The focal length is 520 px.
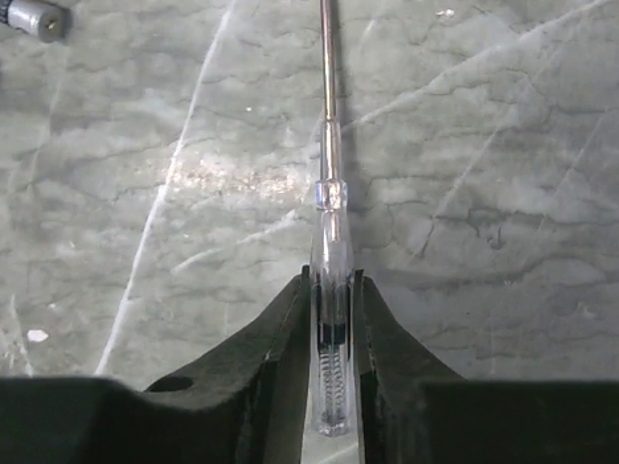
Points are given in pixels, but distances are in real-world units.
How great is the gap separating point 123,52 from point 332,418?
0.377 ft

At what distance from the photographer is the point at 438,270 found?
14.6cm

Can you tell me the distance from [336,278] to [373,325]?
0.119 ft

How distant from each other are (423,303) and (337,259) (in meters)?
0.03

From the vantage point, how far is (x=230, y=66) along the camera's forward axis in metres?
0.14

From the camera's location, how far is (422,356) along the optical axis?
88 mm

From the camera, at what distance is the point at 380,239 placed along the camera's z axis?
0.15 m

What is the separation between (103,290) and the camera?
0.18m

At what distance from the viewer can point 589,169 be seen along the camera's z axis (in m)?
0.13

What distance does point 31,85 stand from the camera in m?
0.16

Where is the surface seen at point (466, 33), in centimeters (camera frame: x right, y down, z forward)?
(3.8, -4.9, 12.4)

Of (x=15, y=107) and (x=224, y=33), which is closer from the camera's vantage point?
(x=224, y=33)

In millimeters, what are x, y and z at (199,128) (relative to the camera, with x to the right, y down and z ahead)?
(-31, -29, 150)

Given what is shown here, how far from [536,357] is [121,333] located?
13.5cm

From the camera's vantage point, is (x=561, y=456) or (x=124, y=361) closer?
(x=561, y=456)

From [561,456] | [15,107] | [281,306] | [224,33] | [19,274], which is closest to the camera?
[561,456]

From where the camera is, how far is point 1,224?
0.588 feet

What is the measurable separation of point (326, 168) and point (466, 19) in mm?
52

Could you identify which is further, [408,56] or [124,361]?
[124,361]

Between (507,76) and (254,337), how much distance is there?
0.09 meters

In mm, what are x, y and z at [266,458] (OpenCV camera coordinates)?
(-6, 31, 73)

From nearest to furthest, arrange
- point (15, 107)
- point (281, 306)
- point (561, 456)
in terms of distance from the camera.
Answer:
1. point (561, 456)
2. point (281, 306)
3. point (15, 107)

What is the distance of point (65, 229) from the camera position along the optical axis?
0.569 feet
